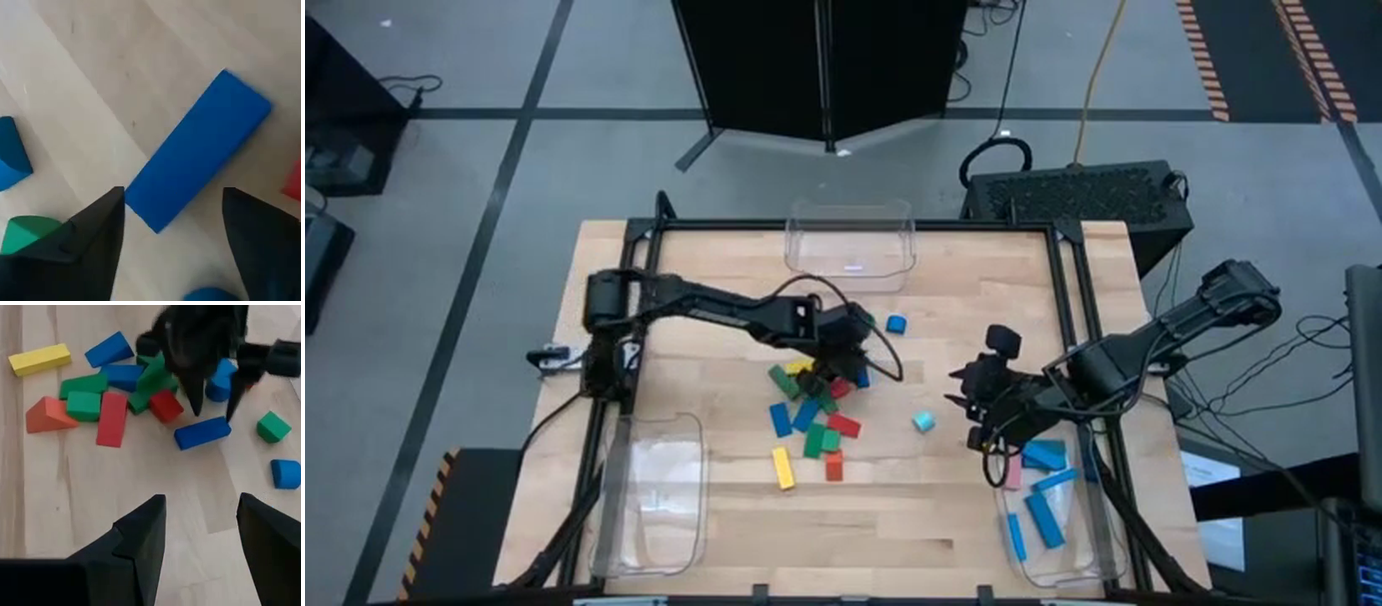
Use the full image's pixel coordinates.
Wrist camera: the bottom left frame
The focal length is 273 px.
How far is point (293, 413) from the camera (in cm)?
40.5
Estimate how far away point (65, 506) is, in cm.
29.1
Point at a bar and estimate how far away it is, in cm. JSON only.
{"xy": [203, 433], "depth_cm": 34.6}
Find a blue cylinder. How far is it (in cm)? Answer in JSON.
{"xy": [287, 473], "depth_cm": 33.5}
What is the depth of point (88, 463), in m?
0.317
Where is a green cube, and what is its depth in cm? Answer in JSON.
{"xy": [274, 426], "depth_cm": 36.1}
